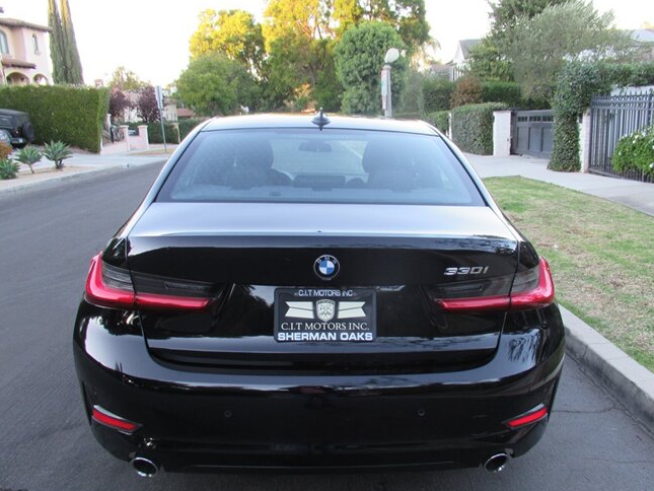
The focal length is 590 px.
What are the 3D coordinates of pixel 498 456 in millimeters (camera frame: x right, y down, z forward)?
(639, 784, 2206)

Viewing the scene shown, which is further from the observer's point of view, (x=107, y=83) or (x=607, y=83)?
(x=107, y=83)

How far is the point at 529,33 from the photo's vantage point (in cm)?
2882

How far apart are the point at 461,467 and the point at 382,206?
108 centimetres

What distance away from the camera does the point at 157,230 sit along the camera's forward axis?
7.35 ft

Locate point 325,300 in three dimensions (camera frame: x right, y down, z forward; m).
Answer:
(0.00, 0.19, 2.09)

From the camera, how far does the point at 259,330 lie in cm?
208

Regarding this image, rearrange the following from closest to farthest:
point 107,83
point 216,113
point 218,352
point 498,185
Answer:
1. point 218,352
2. point 498,185
3. point 216,113
4. point 107,83

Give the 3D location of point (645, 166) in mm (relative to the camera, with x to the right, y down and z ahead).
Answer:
(6070, -1498, 11128)

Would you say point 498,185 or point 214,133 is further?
point 498,185

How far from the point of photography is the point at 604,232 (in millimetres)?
7238

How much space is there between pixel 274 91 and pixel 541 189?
5491 cm

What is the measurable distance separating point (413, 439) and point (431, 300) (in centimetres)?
49

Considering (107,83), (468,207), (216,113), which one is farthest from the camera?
(107,83)

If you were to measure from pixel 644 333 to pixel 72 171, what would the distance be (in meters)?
19.8

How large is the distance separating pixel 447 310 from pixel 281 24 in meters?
54.4

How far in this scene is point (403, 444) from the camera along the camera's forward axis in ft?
6.88

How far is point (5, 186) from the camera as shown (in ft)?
52.4

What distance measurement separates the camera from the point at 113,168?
22618 millimetres

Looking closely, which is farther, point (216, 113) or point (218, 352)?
point (216, 113)

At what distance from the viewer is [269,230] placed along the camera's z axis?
7.10 ft

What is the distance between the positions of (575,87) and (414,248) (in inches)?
535

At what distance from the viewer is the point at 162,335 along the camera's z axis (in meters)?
2.12
